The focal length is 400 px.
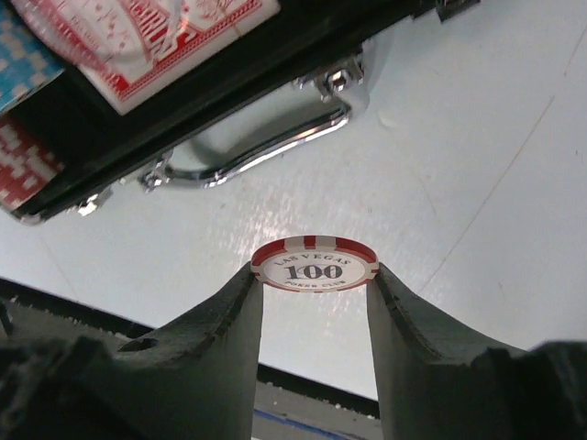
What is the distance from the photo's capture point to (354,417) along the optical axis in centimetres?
37.1

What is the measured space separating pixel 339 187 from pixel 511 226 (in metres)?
0.096

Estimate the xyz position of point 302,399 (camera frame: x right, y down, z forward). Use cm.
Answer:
(0.8, 16.8, 36.8)

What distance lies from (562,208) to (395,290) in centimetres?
14.4

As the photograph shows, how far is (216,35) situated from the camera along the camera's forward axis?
0.152m

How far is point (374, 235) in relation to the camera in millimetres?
231

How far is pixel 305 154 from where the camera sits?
8.11 inches

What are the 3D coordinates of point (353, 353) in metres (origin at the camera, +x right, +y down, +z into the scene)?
(0.048, 0.105, 0.310)

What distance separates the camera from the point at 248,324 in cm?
8.7

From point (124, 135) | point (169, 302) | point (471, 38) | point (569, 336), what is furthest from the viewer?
point (169, 302)

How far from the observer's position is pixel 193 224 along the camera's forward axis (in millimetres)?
255

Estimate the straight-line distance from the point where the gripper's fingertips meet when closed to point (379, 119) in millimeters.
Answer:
82

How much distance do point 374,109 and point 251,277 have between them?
0.105 m

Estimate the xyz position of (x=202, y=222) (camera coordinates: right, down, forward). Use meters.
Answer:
(-0.057, 0.001, 0.253)

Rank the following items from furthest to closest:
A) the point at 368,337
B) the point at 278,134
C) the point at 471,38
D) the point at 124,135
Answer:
the point at 278,134, the point at 124,135, the point at 471,38, the point at 368,337

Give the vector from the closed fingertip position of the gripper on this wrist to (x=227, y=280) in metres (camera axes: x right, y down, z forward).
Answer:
(-0.054, 0.024, 0.134)

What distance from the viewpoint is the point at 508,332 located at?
0.259m

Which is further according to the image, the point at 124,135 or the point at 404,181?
the point at 404,181

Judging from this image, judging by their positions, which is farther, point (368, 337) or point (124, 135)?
point (124, 135)

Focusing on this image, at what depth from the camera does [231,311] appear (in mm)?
96

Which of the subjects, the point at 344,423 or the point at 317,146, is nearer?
the point at 317,146

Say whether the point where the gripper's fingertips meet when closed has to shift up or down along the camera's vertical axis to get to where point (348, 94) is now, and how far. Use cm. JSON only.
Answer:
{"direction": "up", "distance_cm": 6.7}

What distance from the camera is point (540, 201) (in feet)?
0.636

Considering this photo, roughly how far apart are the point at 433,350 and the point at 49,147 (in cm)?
21.0

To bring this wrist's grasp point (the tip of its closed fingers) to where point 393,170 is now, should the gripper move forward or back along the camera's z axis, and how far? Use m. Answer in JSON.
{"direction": "forward", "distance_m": 0.052}

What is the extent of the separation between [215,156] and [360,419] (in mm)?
293

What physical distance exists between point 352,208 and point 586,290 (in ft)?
0.489
